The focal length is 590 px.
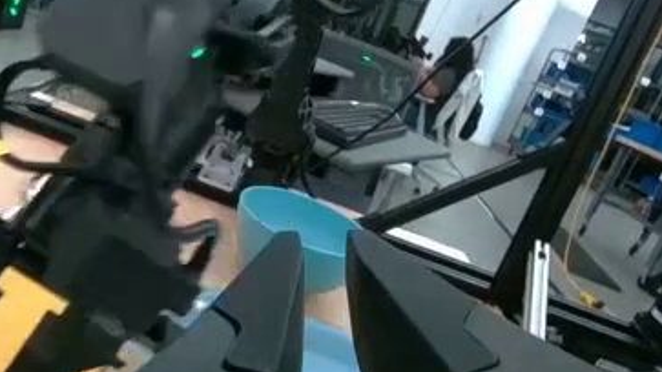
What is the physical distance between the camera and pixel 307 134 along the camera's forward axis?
2.509ft

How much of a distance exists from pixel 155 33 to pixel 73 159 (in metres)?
0.089

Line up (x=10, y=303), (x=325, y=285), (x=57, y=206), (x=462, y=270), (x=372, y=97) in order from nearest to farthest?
(x=57, y=206) → (x=10, y=303) → (x=325, y=285) → (x=462, y=270) → (x=372, y=97)

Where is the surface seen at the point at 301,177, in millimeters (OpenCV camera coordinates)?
(-45, -13, 855)

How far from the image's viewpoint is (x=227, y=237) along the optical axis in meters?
0.710

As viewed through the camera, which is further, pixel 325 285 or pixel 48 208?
pixel 325 285

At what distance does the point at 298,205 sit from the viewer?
0.720 m

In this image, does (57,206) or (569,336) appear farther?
(569,336)

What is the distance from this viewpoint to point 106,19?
0.721ft

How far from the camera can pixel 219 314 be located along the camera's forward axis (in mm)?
74

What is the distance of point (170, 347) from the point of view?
6.5 cm

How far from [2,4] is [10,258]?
5206 mm

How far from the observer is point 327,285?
632 mm

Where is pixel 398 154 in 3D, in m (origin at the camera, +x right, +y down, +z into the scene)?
(0.137, -0.069, 1.269)

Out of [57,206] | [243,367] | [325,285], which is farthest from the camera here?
[325,285]

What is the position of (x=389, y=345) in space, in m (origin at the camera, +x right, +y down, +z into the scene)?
(0.008, 0.022, 0.083)

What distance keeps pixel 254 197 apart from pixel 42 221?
430 mm

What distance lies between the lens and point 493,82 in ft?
17.730

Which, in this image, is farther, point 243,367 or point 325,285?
point 325,285

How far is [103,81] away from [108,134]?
0.038 metres

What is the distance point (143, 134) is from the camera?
0.792 ft

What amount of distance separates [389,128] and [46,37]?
3.784 ft

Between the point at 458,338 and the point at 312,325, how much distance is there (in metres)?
0.500
